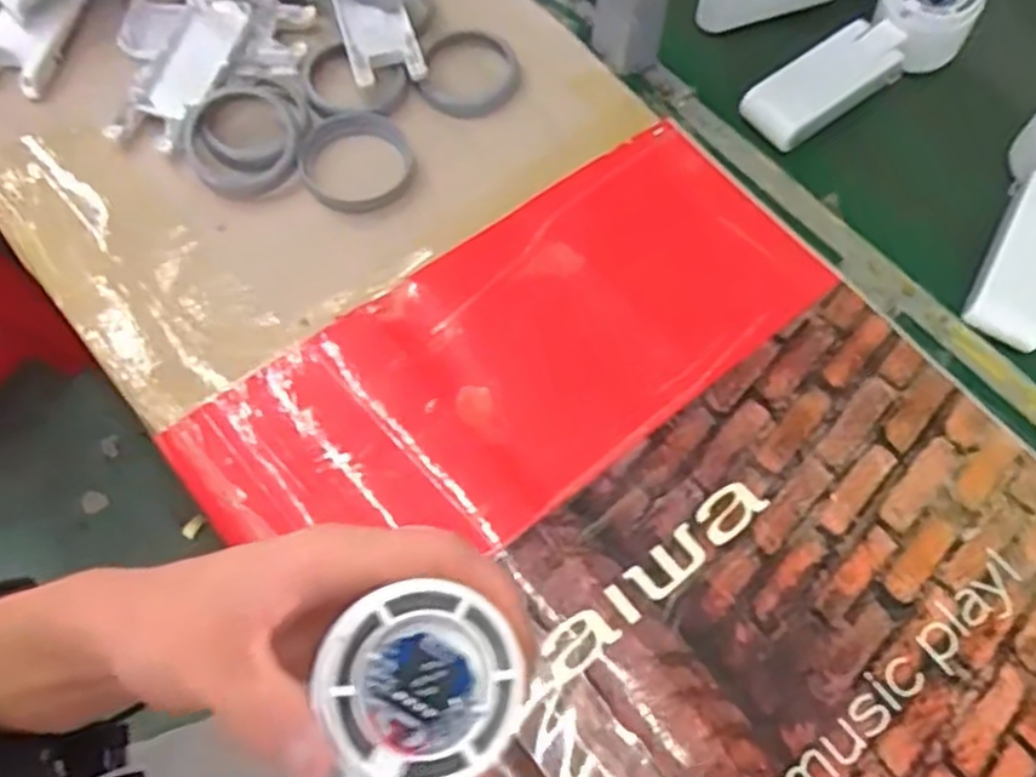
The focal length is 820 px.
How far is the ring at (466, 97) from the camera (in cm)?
47.5
